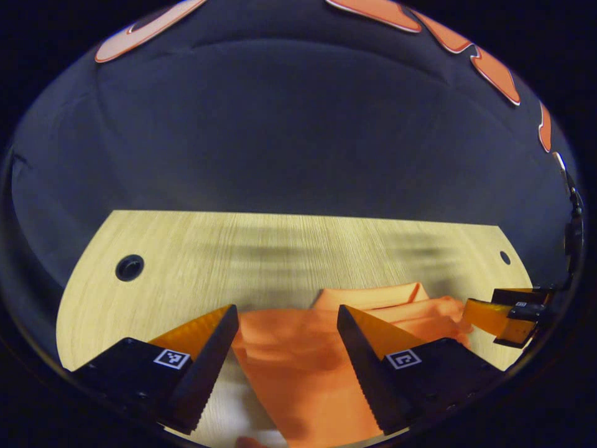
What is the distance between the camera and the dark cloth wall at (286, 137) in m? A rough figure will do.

Approximately 0.24 m

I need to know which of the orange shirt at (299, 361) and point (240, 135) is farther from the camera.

Point (240, 135)

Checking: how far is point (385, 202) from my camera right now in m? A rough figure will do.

Approximately 0.35 m

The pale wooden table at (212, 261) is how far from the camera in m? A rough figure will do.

Approximately 0.28 m

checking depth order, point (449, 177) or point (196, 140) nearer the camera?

Point (196, 140)

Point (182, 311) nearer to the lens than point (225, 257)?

Yes

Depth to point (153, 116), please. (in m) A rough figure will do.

Approximately 0.19 m

